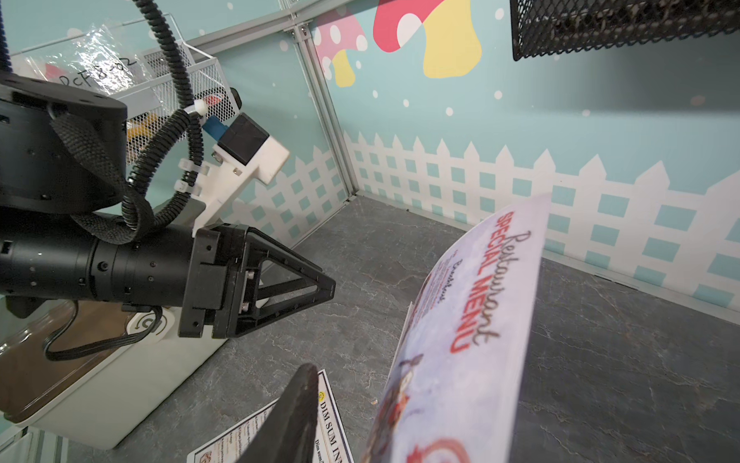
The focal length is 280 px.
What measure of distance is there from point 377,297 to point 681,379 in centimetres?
37.8

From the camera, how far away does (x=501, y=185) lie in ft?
1.643

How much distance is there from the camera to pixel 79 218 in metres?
0.169

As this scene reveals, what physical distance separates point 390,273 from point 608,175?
354mm

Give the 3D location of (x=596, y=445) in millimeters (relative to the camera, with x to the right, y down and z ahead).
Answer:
(229, 202, 288)

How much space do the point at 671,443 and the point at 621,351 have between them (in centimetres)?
8.8

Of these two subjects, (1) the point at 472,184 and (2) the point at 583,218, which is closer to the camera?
(2) the point at 583,218

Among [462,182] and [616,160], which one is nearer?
[616,160]

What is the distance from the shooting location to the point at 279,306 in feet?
0.683

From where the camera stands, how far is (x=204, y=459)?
375 mm

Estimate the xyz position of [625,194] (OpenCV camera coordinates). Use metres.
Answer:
(0.345, -0.046, 0.379)

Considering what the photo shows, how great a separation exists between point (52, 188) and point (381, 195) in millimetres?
667

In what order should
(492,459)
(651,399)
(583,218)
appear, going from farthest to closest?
(583,218), (651,399), (492,459)

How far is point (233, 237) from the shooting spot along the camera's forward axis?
198 mm

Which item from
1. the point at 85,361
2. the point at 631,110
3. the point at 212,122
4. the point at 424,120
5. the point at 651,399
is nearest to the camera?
the point at 212,122

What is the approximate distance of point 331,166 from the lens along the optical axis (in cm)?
78.7

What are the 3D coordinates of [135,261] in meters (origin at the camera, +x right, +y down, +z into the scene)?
(-0.153, 0.018, 0.179)

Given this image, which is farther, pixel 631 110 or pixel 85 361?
pixel 85 361

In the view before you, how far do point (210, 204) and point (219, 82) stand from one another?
1.045 feet

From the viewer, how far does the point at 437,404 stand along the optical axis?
7.0cm

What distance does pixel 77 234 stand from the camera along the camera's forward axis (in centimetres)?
17.1

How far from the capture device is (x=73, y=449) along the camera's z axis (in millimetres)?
435

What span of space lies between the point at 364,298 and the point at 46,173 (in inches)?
16.48
